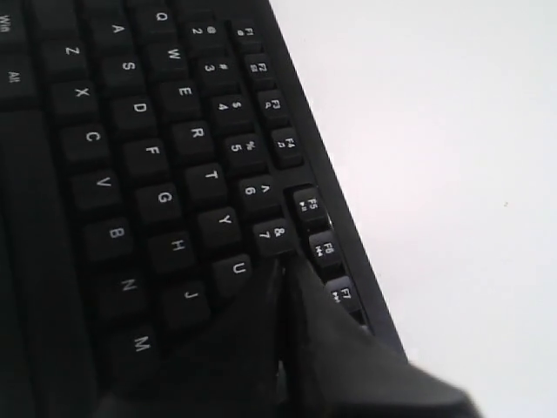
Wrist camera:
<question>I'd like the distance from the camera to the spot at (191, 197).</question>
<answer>16.2 cm from the camera.</answer>
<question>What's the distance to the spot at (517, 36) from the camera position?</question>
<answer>Roughly 30.6 cm from the viewpoint.</answer>
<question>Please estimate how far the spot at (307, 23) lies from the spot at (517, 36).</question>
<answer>They're about 16.5 cm apart.</answer>
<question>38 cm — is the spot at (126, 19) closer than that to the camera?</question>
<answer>yes</answer>
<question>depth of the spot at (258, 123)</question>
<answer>The depth is 18.7 cm.</answer>
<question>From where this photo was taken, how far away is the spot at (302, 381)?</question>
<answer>Looks like 6.4 cm.</answer>
